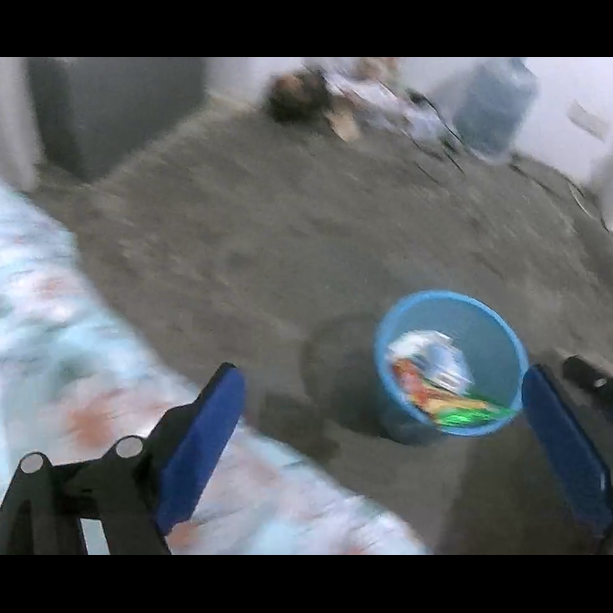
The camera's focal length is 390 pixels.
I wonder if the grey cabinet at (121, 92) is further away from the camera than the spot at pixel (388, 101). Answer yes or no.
no
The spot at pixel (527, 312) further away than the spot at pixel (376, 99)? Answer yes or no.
no
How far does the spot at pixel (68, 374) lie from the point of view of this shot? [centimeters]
20.7
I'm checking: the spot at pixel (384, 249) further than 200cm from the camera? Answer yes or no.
no
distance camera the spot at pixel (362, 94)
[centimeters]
123.7
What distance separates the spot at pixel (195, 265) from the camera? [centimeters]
86.8
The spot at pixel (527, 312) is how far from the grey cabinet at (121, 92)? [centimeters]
127.6
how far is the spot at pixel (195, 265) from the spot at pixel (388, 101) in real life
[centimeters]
93.0
